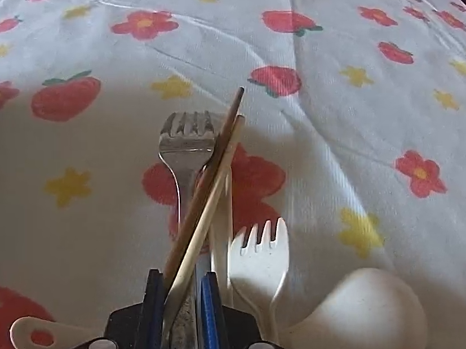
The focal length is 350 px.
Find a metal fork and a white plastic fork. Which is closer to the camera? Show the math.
Metal fork: at (187, 134), depth ≈ 16.7 cm
White plastic fork: at (259, 266), depth ≈ 13.2 cm
Comparison: 13.2 < 16.7
Closer: white plastic fork
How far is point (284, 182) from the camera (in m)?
0.17
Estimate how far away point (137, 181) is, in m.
0.17
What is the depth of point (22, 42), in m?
0.27
